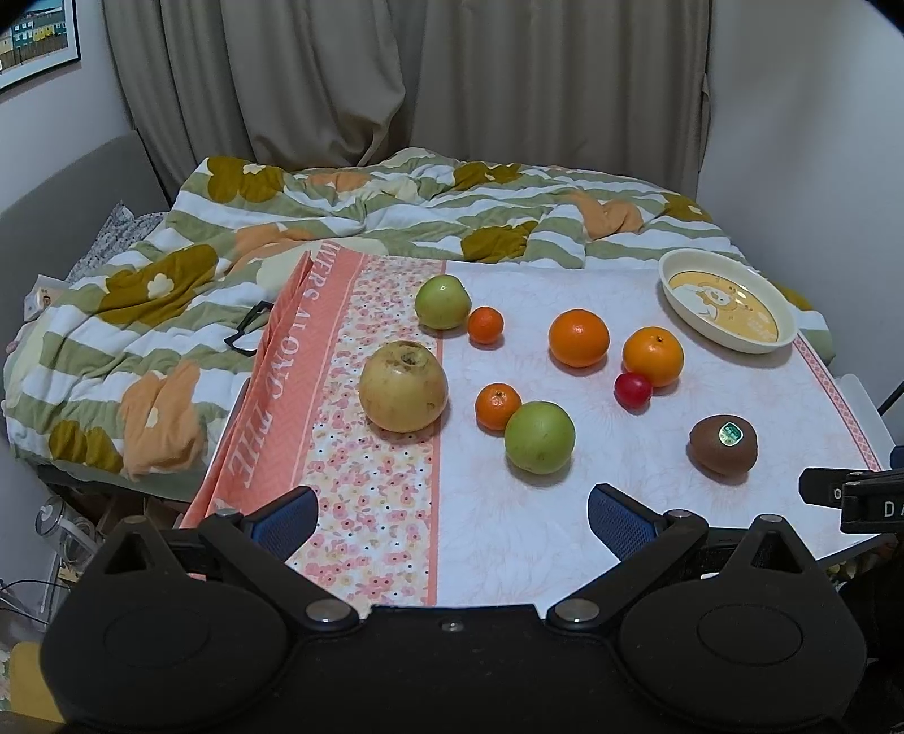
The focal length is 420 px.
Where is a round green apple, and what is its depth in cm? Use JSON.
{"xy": [440, 301], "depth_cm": 39.9}
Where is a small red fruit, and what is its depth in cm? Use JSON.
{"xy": [632, 388], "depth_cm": 34.1}
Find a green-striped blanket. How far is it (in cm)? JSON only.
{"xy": [127, 380], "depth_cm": 65.9}
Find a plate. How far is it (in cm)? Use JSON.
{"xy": [717, 294], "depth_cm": 46.7}
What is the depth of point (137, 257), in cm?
81.5
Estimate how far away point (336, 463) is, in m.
0.323
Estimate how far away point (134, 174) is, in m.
1.067
